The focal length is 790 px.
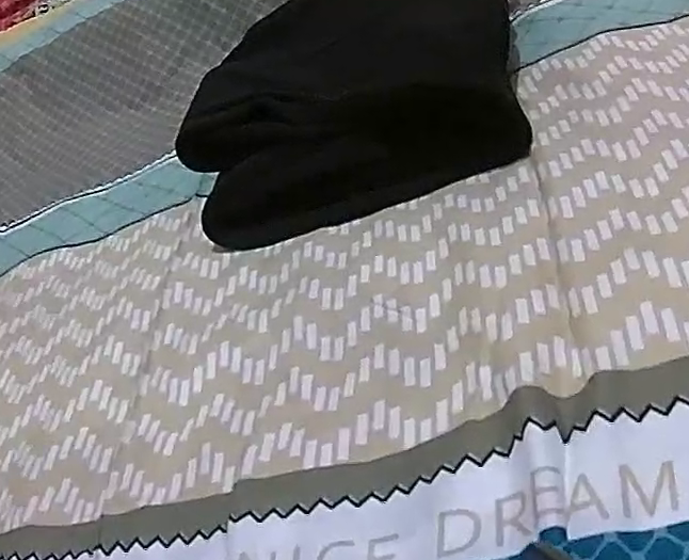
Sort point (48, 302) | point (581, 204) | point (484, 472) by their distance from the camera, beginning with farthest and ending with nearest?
point (48, 302)
point (581, 204)
point (484, 472)

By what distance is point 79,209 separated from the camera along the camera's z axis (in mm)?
611

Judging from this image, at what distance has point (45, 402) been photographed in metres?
0.42

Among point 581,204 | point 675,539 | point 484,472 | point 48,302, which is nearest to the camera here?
point 675,539

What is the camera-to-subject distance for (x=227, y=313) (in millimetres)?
418

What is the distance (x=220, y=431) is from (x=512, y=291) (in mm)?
139

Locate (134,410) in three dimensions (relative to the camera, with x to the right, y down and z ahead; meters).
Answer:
(-0.103, 0.064, 0.381)

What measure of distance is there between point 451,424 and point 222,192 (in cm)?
22.8

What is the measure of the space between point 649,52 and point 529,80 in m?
0.08

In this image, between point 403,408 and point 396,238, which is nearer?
point 403,408

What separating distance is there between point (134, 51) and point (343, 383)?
50.6cm

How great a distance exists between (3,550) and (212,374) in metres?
0.13

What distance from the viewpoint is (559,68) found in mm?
449

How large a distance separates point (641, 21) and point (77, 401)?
40.4 cm

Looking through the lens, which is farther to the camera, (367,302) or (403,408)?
(367,302)

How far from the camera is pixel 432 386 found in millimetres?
309

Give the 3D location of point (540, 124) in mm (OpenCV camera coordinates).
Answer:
(107, -85, 420)

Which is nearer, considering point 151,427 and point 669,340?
point 669,340

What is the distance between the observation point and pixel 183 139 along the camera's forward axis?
0.46 m

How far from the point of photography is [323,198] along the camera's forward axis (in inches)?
17.39

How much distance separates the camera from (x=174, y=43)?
2.326 ft

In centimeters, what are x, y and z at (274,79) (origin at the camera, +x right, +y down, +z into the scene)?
(-4.0, -12.0, 46.5)

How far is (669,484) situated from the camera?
0.742ft
